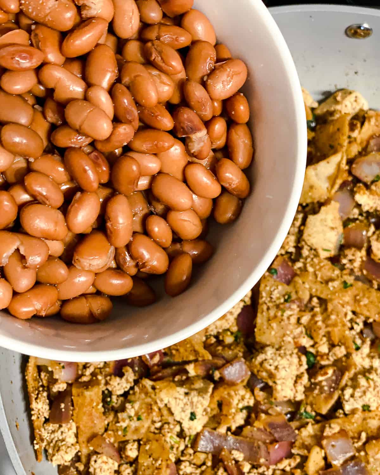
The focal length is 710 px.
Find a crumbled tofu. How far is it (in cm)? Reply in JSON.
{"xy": [282, 372], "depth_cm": 27.5}
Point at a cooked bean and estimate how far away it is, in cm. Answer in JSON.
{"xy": [118, 221], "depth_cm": 21.6}
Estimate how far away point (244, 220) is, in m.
0.23
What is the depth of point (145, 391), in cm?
27.6
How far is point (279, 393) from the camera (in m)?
0.28
